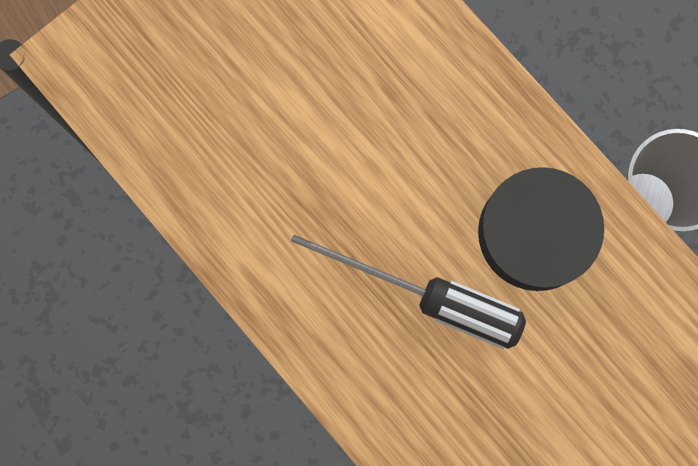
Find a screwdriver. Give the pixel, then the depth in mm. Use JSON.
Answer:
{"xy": [451, 303], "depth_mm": 516}

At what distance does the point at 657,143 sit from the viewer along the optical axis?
782 millimetres

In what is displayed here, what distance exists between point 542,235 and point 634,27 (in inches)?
16.48

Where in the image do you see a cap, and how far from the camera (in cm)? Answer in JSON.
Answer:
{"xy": [541, 229], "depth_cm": 52.1}

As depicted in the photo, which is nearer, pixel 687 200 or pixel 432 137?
pixel 432 137

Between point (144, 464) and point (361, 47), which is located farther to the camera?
point (144, 464)

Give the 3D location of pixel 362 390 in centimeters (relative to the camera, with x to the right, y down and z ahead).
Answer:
(0.7, 7.9, 52.9)

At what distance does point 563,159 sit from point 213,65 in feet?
0.62

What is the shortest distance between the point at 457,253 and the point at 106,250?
39.5 centimetres

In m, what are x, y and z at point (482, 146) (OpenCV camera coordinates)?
(0.070, -0.045, 0.548)

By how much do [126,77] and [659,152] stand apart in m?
0.43

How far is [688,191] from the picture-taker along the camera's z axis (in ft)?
2.69

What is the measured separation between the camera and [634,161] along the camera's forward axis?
76.1cm

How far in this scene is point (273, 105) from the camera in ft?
1.81

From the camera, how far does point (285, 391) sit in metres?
0.83

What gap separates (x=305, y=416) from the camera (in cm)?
82.6

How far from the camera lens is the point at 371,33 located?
55.7cm

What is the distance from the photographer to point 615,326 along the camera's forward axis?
0.54m

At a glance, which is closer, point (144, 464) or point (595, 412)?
point (595, 412)
